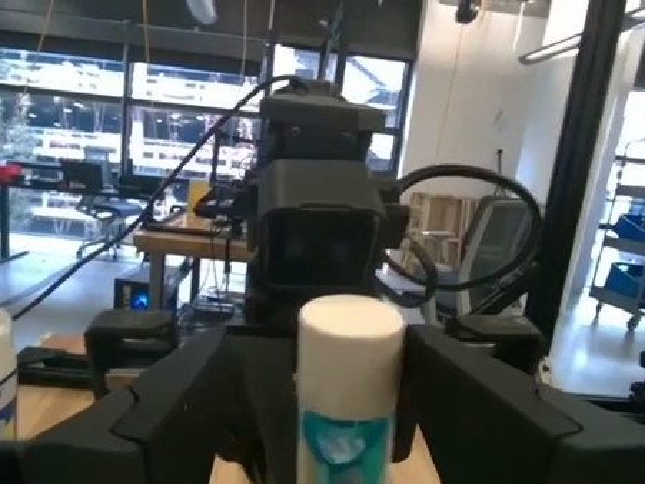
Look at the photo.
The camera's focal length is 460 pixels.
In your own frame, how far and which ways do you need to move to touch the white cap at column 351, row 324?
Right: 5 mm, then up: 10 mm, then back: 10 mm.
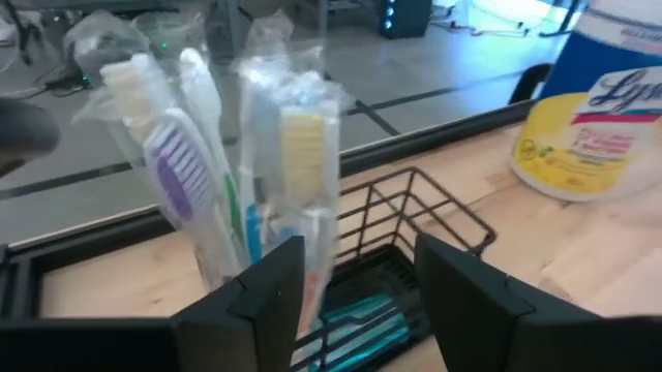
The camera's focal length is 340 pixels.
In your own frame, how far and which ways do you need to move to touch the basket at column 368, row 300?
Right: 16 mm, then down: 108 mm, then forward: 110 mm.
